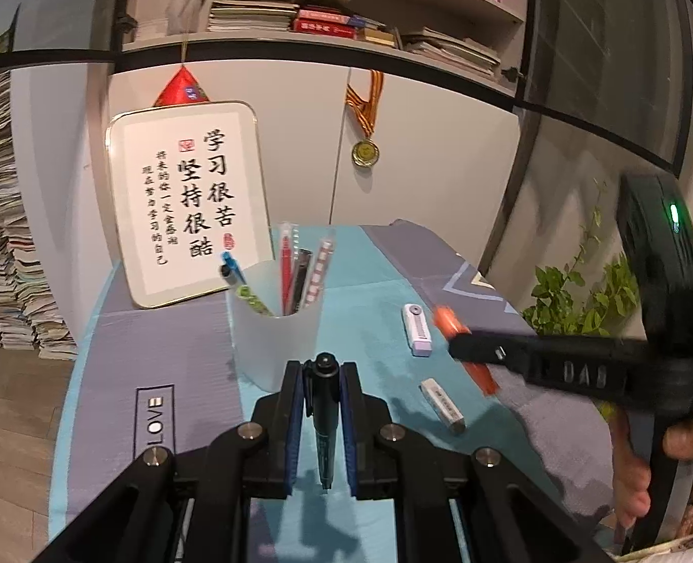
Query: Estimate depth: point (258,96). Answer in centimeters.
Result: Roughly 53.9 cm.
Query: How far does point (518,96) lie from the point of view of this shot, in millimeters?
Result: Roughly 686 mm.
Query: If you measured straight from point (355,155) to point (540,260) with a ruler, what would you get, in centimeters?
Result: Roughly 65.0 cm.
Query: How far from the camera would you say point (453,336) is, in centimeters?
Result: Roughly 18.8 cm.
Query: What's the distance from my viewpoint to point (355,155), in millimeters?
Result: Roughly 672 mm.
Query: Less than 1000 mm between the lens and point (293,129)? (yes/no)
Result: Yes.
